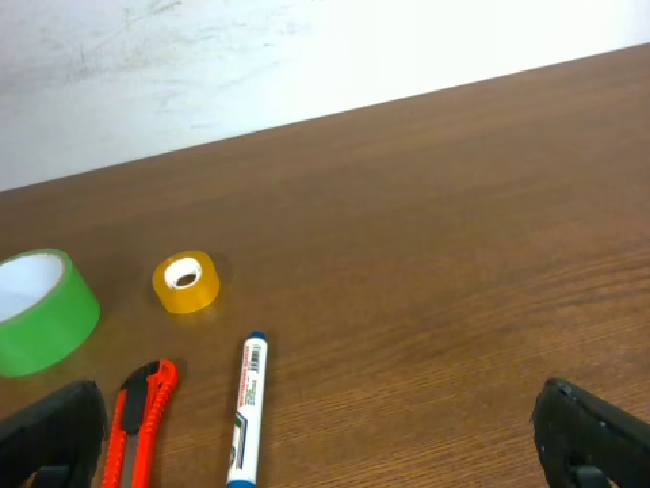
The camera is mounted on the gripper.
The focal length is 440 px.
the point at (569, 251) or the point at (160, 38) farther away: The point at (160, 38)
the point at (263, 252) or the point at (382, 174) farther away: The point at (382, 174)
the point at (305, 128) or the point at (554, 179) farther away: The point at (305, 128)
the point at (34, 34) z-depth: 489 mm
